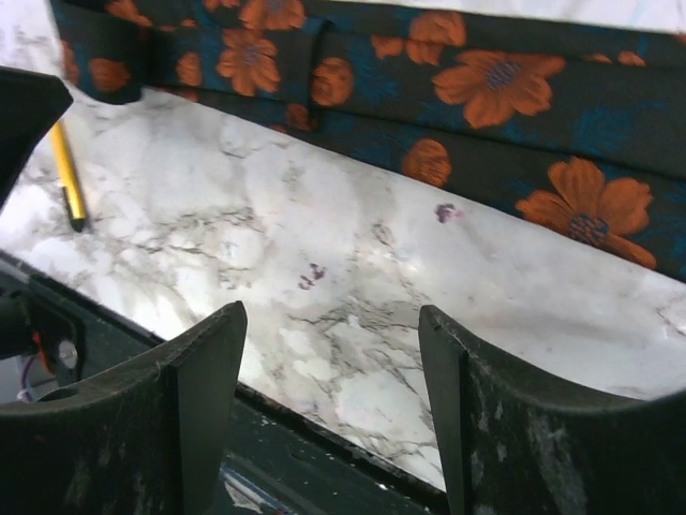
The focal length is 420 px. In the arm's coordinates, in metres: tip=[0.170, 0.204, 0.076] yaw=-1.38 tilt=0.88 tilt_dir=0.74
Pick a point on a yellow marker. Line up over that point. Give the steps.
Yellow marker: at (60, 147)
Spot straight below the gripper: (408, 282)
Offset right in the image ~ -0.304 m
Offset up in the image ~ 0.086 m
Image right, in the arm's axes = (cos(yaw), sin(yaw)) = (cos(-1.38), sin(-1.38)) = (0.190, -0.982)
Image up, in the arm's axes = (-sin(yaw), cos(yaw)) = (0.982, 0.190)
Move = offset right * image right + offset up * image up = -0.304 * (0.190, -0.982) + 0.086 * (0.982, 0.190) = (0.027, 0.315) m
Goal = tip + move = (0.170, 0.204) + (0.027, 0.315) = (0.197, 0.519) m
Length of the move = sqrt(0.027**2 + 0.315**2) = 0.316 m
Lined up before moving (within 0.02 m)? 0.316 >= 0.02, so no
